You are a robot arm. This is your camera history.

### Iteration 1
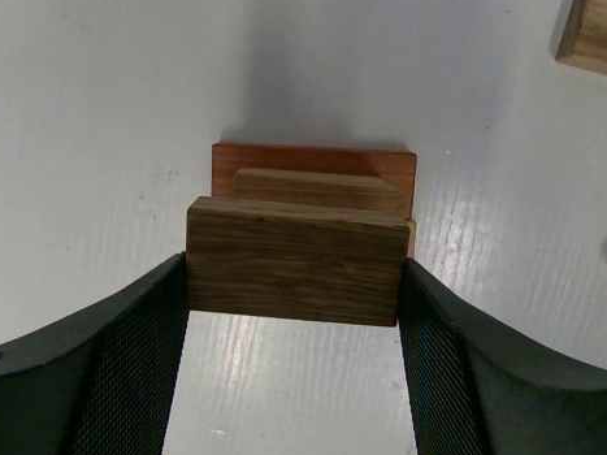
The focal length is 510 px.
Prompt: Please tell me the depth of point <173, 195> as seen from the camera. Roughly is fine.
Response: about 24 cm

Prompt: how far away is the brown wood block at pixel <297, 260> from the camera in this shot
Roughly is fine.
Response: about 14 cm


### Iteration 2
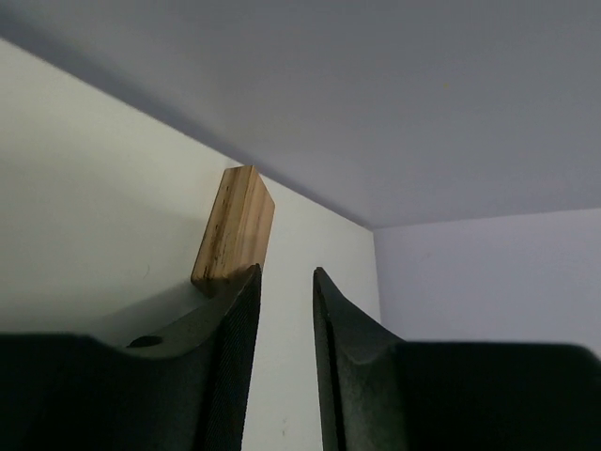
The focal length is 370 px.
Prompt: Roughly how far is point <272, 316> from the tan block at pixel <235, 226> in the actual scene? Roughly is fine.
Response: about 8 cm

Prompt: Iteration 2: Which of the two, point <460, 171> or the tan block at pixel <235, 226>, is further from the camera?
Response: point <460, 171>

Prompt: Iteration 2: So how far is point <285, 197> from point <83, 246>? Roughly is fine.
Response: about 17 cm


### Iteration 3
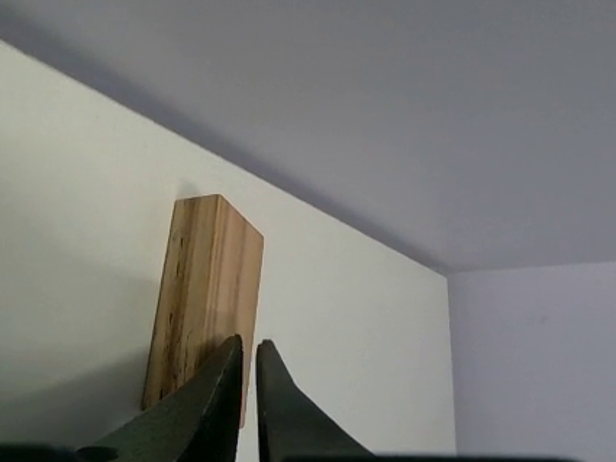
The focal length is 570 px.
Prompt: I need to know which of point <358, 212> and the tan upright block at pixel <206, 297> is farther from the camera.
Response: point <358, 212>

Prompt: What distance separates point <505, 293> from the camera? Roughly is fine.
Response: about 68 cm

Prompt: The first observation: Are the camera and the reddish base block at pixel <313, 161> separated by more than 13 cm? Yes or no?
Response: yes

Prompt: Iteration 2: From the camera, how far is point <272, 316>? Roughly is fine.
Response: about 21 cm


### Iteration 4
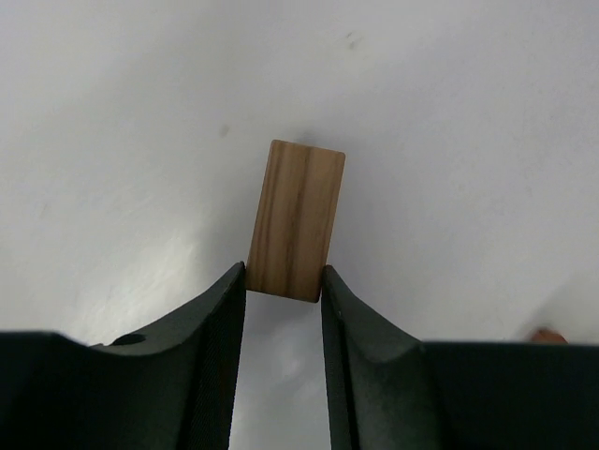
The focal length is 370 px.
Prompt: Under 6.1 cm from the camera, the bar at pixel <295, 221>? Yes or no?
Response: no

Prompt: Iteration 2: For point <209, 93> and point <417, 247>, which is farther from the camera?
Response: point <417, 247>

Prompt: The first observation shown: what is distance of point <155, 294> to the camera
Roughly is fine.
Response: about 12 cm

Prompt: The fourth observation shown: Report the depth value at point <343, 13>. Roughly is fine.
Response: about 19 cm

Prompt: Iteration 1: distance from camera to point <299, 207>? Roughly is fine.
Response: about 14 cm

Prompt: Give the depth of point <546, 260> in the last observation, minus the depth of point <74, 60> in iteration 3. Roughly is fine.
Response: 7 cm

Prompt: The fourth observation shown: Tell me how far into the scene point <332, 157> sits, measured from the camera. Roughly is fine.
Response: about 13 cm

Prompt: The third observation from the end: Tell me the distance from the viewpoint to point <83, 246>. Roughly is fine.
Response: about 10 cm

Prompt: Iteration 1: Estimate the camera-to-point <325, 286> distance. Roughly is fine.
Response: about 14 cm

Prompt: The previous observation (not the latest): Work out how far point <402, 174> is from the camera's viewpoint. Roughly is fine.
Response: about 26 cm

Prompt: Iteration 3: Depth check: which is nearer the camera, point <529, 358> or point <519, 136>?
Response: point <519, 136>

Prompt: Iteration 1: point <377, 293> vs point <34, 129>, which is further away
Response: point <34, 129>

